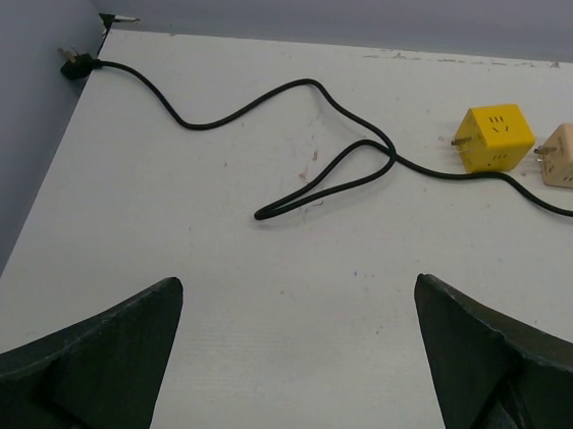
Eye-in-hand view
1. Please work out how wide the yellow charger is. Reply in plain English.
Probably around 8.7 cm.
2. What distance is the yellow charger from the camera at? Reply in plain English.
The yellow charger sits about 43.1 cm away.
